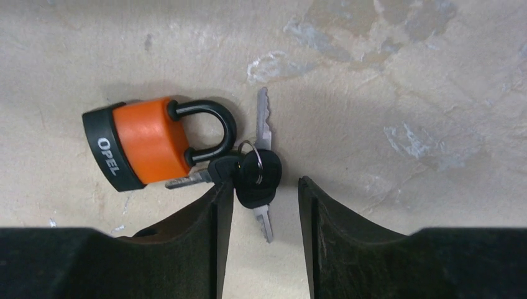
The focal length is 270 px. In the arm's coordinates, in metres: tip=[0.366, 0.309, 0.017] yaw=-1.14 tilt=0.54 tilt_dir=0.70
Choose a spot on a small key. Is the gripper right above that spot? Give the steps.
Small key: pixel (222, 169)
Going straight down, the gripper lands at: (265, 181)
Offset right in the image ≈ -0.024 m
Offset up in the image ≈ 0.007 m
Image right, in the arm's axes = (cos(yaw), sin(yaw)) = (cos(-1.14), sin(-1.14)) = (0.418, -0.909)
Image up, in the arm's axes = (-sin(yaw), cos(yaw)) = (0.909, 0.418)
Move = offset right × image right + offset up × image up = -0.024 × (0.418, -0.909) + 0.007 × (0.909, 0.418) = (-0.004, 0.025) m
Goal = tip + move = (0.366, 0.309) + (-0.004, 0.025) = (0.362, 0.334) m
Length of the move = √((-0.004)² + 0.025²) = 0.025 m
Lined up (within 0.02 m)? 0.025 ≥ 0.02, so no
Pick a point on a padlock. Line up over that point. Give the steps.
Padlock: pixel (143, 154)
Going straight down, the gripper lands at: (265, 181)
Offset right in the image ≈ -0.058 m
Offset up in the image ≈ 0.020 m
Image right, in the arm's axes = (cos(yaw), sin(yaw)) = (cos(-1.14), sin(-1.14)) = (0.418, -0.909)
Image up, in the arm's axes = (-sin(yaw), cos(yaw)) = (0.909, 0.418)
Move = offset right × image right + offset up × image up = -0.058 × (0.418, -0.909) + 0.020 × (0.909, 0.418) = (-0.006, 0.061) m
Goal = tip + move = (0.366, 0.309) + (-0.006, 0.061) = (0.360, 0.370) m
Length of the move = √((-0.006)² + 0.061²) = 0.061 m
Already lined up (within 0.02 m)? 0.061 ≥ 0.02, so no
